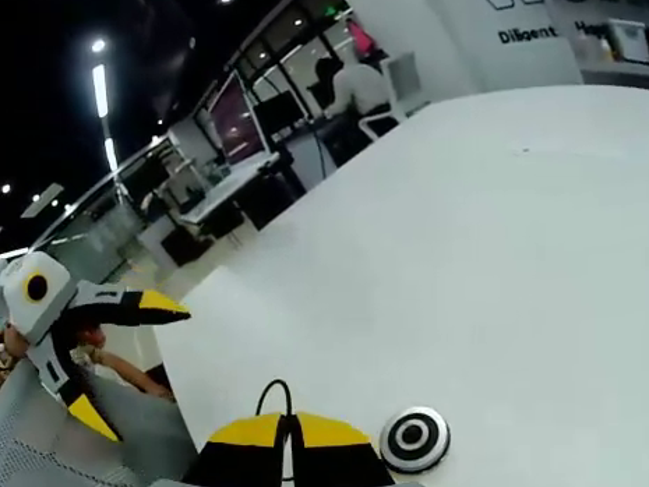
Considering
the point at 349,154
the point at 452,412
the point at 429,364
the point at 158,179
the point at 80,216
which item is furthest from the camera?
the point at 80,216

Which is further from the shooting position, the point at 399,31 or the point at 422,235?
the point at 399,31

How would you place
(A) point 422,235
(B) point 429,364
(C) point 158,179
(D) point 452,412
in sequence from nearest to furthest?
(D) point 452,412
(B) point 429,364
(A) point 422,235
(C) point 158,179

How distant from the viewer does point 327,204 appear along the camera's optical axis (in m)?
0.58

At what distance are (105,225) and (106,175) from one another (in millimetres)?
938

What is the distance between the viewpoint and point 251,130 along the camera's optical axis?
2.231 ft

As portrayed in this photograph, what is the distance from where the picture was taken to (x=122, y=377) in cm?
68.1

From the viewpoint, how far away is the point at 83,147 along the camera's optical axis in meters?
3.12

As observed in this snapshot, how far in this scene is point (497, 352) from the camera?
175mm

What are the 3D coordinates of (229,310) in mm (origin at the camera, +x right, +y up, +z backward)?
(-137, -97, -406)

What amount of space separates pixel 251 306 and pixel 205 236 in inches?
141.57

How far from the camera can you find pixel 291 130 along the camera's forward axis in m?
2.68

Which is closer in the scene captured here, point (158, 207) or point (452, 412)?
point (452, 412)

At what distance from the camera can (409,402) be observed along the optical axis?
0.18 m

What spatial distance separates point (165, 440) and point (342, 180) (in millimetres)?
602

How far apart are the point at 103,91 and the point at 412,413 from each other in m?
3.54

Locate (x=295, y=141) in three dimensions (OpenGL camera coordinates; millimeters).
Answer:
(-205, 769, -2124)

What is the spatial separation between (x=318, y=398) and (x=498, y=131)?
58.5 centimetres

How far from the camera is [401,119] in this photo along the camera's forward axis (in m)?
1.70

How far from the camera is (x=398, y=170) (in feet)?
1.83

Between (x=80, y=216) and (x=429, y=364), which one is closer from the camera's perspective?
(x=429, y=364)

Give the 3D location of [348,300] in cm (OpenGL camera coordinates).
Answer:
(2.5, -6.0, -30.6)

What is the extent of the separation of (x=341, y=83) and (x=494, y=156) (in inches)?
69.95
